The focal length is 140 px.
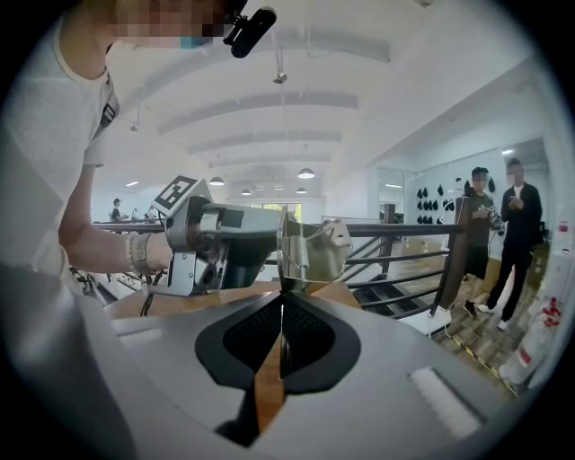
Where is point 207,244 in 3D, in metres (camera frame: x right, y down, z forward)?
(-0.095, 0.022, 0.155)

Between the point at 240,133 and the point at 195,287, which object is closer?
the point at 195,287

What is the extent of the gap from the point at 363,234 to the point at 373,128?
8.294 feet

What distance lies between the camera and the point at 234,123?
321.6cm

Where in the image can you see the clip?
(310, 247)

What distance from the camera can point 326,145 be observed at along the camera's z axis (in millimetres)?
4210

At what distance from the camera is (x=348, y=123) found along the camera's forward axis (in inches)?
119.94

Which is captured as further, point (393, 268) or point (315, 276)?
point (393, 268)

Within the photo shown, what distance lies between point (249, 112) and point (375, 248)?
4.200 metres

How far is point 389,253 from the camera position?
201.4 centimetres

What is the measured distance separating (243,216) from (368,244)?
247.6cm

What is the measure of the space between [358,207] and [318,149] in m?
2.737

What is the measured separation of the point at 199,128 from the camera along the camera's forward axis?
3197mm

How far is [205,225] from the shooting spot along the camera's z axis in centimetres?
14.4

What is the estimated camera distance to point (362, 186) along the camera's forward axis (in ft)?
9.996

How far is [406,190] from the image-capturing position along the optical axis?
2.839 metres

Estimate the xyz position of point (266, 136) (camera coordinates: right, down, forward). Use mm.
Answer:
(-597, -2939, 3879)

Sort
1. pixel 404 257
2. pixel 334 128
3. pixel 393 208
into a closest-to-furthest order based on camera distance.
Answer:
pixel 404 257 < pixel 393 208 < pixel 334 128
